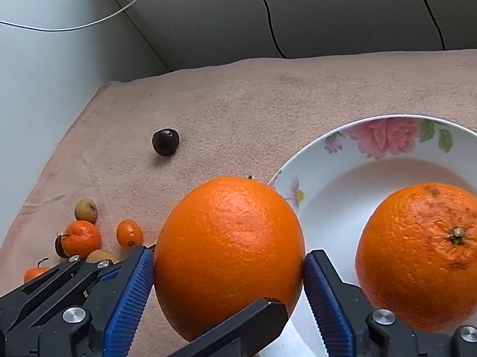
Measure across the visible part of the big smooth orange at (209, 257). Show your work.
Actual span ≈ 6.0 cm
Endpoints: (154, 272), (301, 233)
Span in the image = √((301 − 154)² + (272 − 233)²) = 152 px
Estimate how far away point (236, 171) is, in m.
0.260
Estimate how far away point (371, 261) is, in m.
0.127
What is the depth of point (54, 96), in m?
0.425
